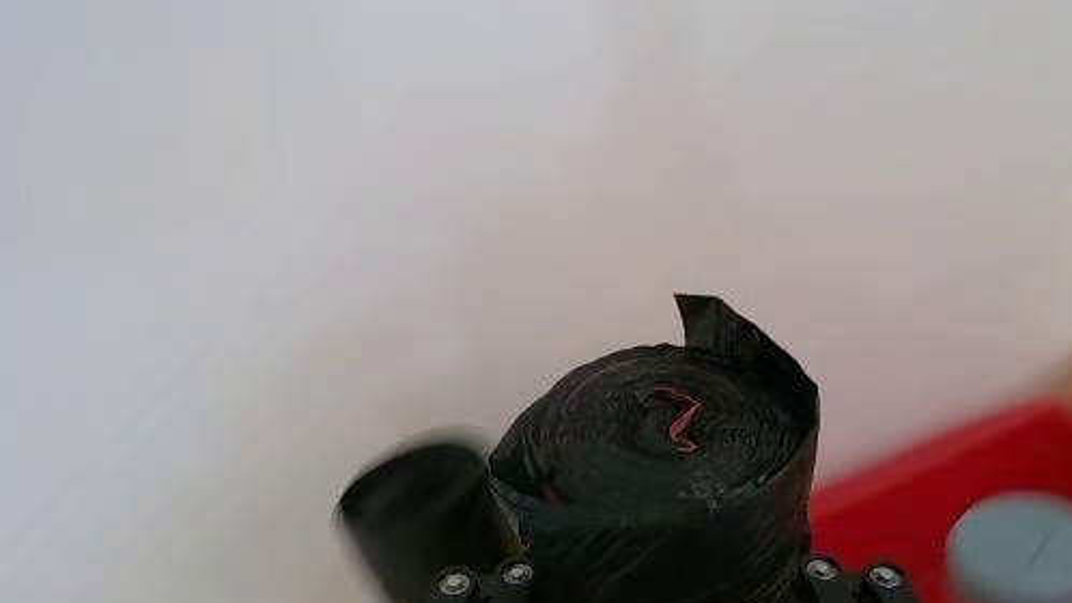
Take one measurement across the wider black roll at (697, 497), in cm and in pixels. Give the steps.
Physical size: about 5.6 cm
Edge pixels: (553, 599), (817, 413)
Apparent size = sqrt((817 - 553)^2 + (599 - 413)^2) = 323 px
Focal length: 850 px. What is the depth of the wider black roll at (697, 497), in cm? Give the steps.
Depth = focal length * physical size / apparent size = 850 * 5.6 / 323 = 14.7 cm
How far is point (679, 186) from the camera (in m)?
0.30
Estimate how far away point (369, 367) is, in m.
0.28
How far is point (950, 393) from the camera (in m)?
0.39
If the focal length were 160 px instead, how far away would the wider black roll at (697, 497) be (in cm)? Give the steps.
Depth = focal length * physical size / apparent size = 160 * 5.6 / 323 = 2.8 cm
